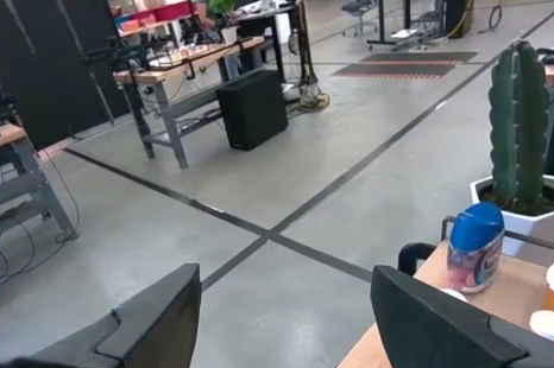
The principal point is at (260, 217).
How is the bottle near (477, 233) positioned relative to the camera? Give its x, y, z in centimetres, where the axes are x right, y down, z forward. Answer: [22.2, 1.7, 38.9]
